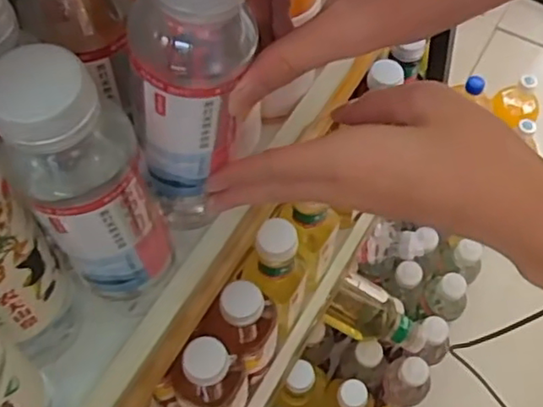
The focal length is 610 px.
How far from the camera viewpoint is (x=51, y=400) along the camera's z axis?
1.206ft

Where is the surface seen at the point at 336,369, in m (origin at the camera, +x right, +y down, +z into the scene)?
(0.107, 0.273, 1.006)

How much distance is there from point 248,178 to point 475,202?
11.9 centimetres

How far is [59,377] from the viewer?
14.78 inches

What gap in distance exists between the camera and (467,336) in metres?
0.949

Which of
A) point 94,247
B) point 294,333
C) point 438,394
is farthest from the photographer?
point 438,394

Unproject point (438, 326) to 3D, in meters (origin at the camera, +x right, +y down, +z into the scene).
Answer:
(0.247, 0.182, 0.898)

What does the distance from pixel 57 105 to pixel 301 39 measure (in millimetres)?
105

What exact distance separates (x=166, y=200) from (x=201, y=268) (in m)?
0.054

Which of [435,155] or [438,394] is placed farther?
[438,394]

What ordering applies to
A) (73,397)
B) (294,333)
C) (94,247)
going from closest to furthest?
(94,247) < (73,397) < (294,333)

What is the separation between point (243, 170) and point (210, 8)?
10.5 cm

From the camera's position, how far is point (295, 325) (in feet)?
2.360

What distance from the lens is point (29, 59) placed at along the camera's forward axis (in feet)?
0.794

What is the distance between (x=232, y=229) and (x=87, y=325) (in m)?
0.109

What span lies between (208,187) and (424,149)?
0.416 ft

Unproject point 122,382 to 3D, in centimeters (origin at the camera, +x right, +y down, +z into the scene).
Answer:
(-8.5, 10.2, 35.4)

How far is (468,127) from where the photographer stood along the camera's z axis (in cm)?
27.9

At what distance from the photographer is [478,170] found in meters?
0.276

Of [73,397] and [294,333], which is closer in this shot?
[73,397]

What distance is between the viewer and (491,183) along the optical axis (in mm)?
274

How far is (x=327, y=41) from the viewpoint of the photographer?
262mm
